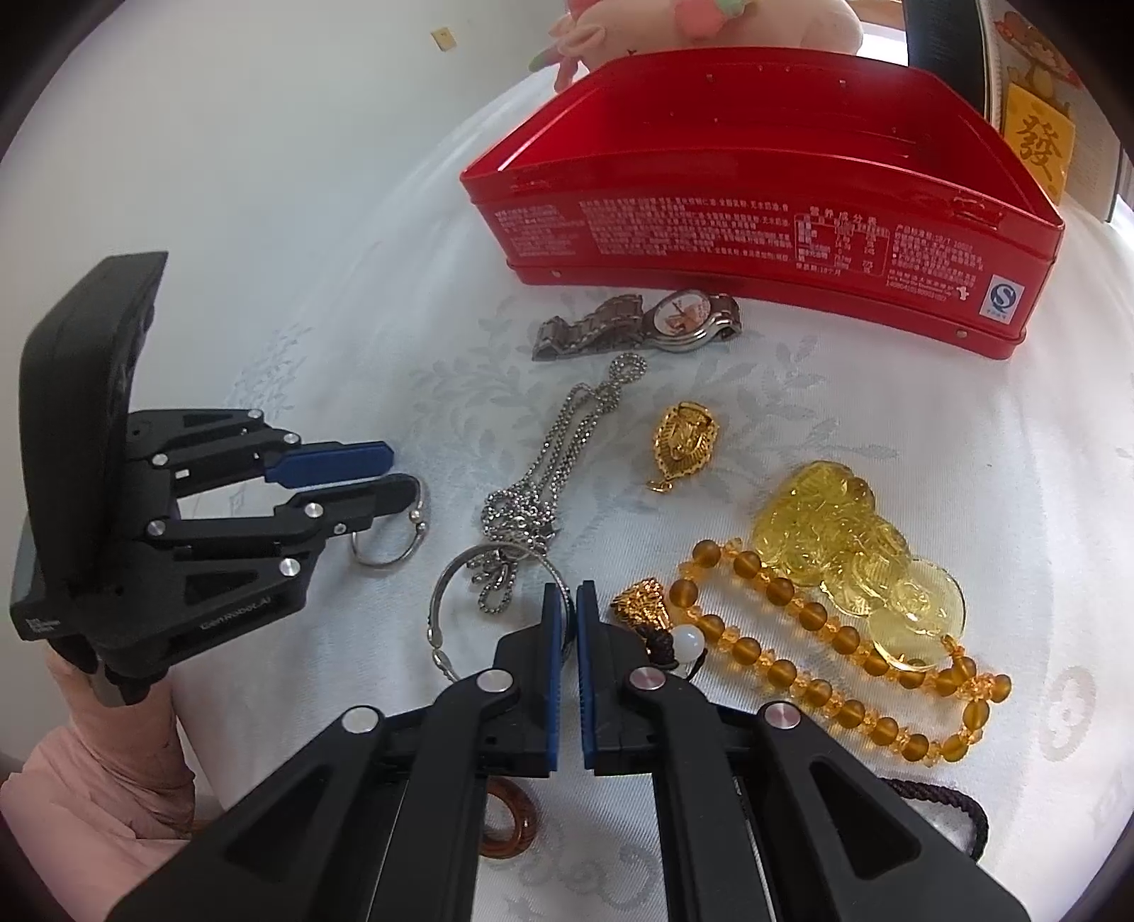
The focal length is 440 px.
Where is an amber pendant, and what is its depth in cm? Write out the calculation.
Location: (687, 433)
Opposite edges: (667, 492), (696, 403)
Size in the image = sqrt((696 - 667)**2 + (492 - 403)**2) = 94 px
Actual size ~ 3.0 cm
Depth = focal length * actual size / size in the image = 440 * 3.0 / 94 = 14.0 cm
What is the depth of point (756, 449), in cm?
13.0
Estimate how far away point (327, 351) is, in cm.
27.4
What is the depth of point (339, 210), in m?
0.44
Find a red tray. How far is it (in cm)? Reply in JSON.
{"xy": [840, 184], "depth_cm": 9.0}
